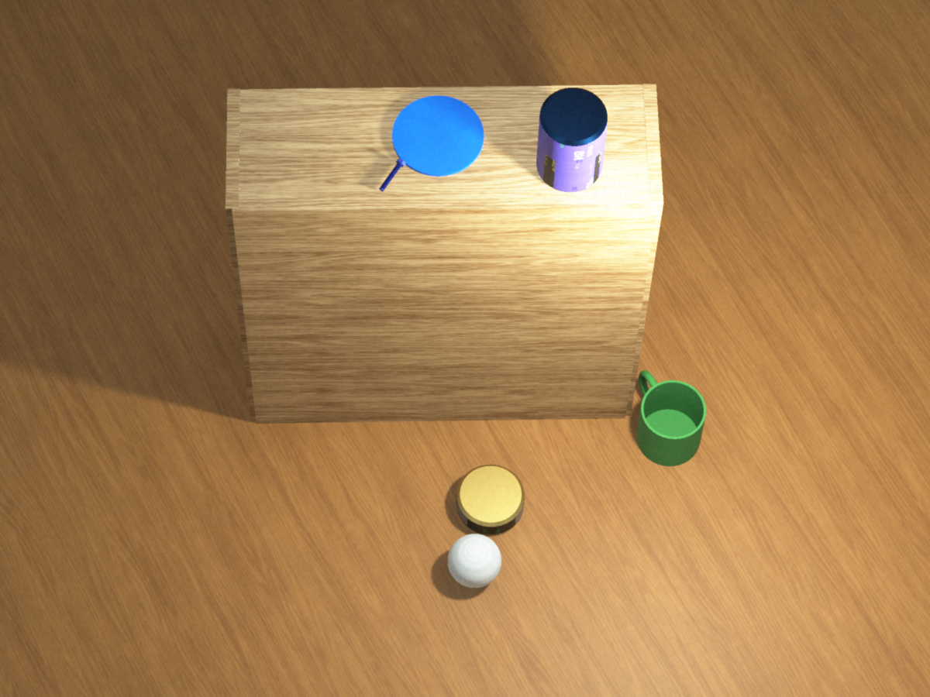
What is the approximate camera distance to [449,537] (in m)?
3.691

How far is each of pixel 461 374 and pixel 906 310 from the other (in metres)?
0.619

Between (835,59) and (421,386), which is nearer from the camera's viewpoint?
(421,386)

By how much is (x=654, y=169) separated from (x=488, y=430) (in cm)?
58.5

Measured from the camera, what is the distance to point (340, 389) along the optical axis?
367.4 cm

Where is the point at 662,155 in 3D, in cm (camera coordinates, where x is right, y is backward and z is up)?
(26.4, -394.2, 25.9)

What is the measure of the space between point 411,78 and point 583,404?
0.556m

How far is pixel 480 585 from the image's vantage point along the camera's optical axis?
3628 mm

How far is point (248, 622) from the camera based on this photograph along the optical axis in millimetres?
3636

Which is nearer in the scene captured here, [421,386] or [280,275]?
[280,275]

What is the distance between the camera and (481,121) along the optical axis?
3317 mm

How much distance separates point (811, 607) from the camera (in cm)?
365.6

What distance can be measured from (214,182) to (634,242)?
77.9cm

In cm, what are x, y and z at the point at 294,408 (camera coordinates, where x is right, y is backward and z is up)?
(-21.5, -371.9, -7.6)

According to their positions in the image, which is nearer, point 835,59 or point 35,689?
point 35,689

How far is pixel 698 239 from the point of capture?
152.98 inches

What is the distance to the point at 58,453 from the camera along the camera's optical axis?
3734 millimetres
